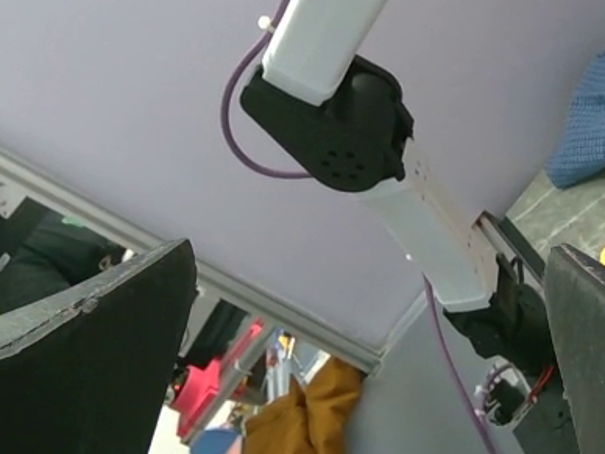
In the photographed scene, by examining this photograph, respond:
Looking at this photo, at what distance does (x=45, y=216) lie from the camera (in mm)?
1059

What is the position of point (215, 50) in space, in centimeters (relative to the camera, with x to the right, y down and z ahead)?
(-11.3, -23.3, 81.5)

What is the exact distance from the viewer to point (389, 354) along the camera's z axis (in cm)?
98.8

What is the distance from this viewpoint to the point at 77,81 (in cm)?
82.6

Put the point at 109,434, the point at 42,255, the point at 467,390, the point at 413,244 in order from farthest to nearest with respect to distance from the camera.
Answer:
the point at 42,255 → the point at 467,390 → the point at 413,244 → the point at 109,434

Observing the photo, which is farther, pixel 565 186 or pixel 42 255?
pixel 42 255

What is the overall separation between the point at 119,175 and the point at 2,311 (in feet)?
0.980

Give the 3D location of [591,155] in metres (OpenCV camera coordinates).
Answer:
(0.356, -0.087, 0.711)

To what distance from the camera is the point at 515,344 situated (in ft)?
2.103

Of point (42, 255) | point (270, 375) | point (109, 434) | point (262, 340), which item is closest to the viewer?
point (109, 434)

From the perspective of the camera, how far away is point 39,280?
102.4cm

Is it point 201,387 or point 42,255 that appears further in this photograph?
point 201,387

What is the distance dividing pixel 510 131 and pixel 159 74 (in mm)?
502

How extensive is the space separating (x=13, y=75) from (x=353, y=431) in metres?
0.690

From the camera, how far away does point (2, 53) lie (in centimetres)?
80.8

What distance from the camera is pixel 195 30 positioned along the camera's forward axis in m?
0.804

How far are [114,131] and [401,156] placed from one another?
19.49 inches

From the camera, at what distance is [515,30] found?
0.814 m

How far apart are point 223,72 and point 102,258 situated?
450 millimetres

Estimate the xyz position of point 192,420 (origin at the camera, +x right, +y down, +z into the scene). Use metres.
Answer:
(-0.255, 0.458, 1.551)

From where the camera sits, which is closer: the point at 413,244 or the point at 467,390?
the point at 413,244

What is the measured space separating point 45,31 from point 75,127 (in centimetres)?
12.5

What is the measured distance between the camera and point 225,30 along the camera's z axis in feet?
2.639
